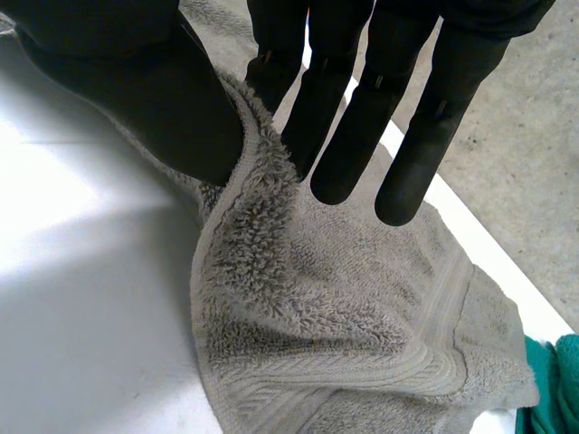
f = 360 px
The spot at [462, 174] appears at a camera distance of 60.5 cm.
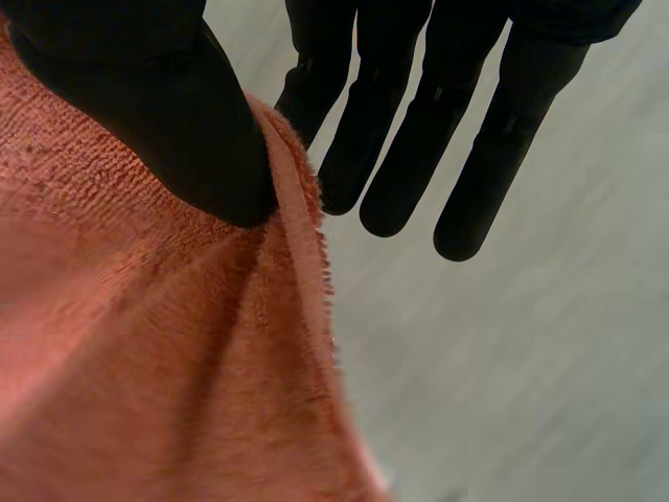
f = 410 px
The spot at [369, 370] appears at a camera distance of 55.9 cm.
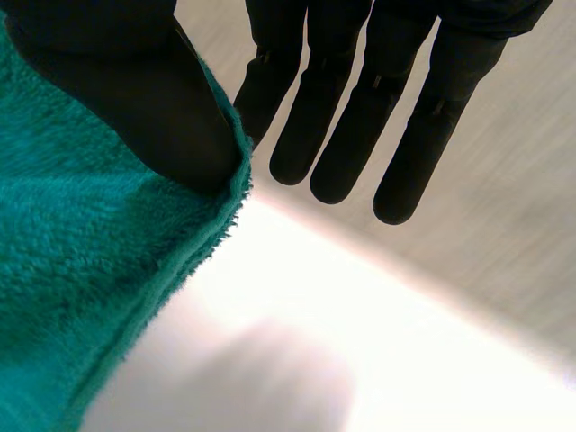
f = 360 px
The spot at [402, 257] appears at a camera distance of 53.4 cm.
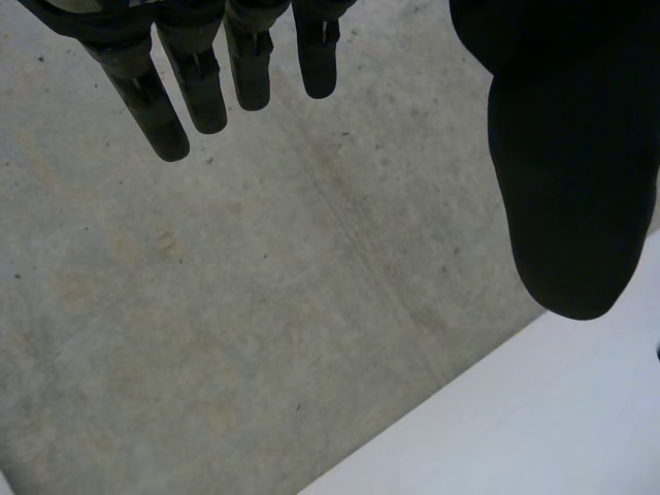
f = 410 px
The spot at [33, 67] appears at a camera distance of 59.8 cm.
